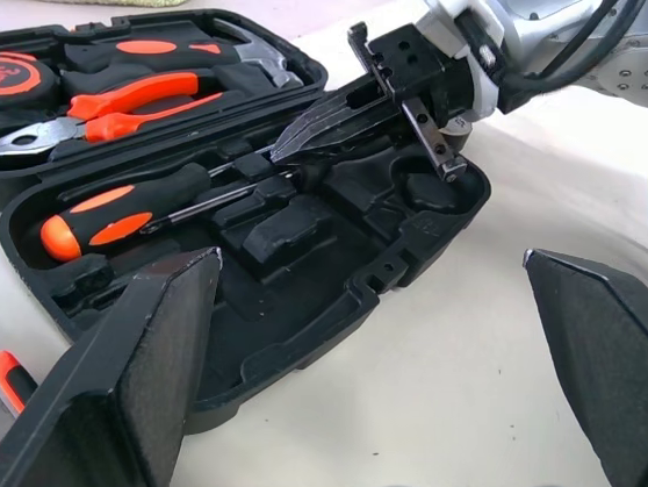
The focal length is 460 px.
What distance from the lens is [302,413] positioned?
18.2 cm

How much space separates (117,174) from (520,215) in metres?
0.242

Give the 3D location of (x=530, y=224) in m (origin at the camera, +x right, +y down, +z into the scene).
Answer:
(0.134, -0.012, 0.293)

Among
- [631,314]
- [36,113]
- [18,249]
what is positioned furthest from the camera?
[36,113]

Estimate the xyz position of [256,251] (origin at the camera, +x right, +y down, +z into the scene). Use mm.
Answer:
(-32, 4, 217)

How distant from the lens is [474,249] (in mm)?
267

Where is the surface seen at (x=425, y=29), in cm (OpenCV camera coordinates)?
(4.7, -9.9, 20.7)

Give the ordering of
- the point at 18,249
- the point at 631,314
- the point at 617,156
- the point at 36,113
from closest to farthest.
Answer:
the point at 631,314
the point at 18,249
the point at 36,113
the point at 617,156

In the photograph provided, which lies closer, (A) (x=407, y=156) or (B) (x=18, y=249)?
(B) (x=18, y=249)

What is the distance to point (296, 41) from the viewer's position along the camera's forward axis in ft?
1.246

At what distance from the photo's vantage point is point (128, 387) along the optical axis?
0.202 feet

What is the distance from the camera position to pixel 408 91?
0.756 feet

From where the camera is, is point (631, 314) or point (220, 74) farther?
point (220, 74)

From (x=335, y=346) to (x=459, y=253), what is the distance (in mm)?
101

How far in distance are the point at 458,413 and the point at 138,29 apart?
0.341 meters

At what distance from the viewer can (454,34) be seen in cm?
20.5

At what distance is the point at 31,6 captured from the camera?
341mm

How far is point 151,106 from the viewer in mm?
282

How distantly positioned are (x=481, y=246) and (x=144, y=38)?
0.277 m

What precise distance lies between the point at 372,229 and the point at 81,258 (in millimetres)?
138

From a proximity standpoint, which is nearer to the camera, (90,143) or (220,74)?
(90,143)

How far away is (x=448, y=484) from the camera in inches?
6.83

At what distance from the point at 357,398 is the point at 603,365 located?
130mm
